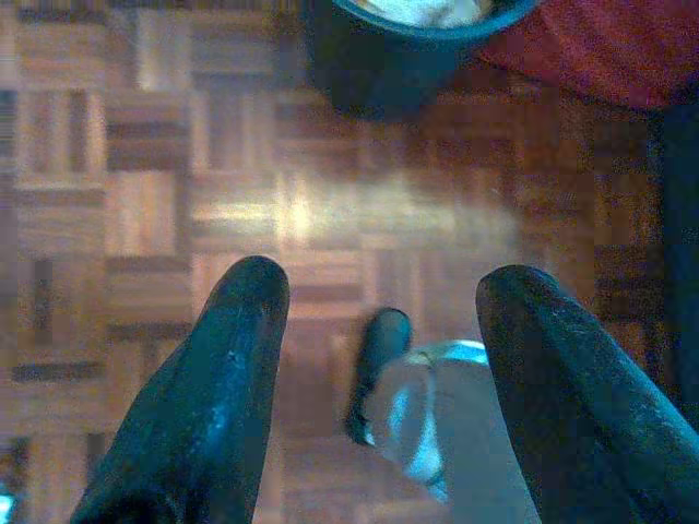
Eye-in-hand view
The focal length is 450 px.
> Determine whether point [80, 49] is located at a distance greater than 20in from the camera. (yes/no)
yes
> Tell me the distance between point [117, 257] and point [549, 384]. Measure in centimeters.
67.4cm
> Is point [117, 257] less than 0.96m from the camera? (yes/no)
yes
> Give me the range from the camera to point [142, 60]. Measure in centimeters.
63.7cm
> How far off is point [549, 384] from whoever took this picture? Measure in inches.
2.7in
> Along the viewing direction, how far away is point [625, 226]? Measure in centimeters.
70.3cm
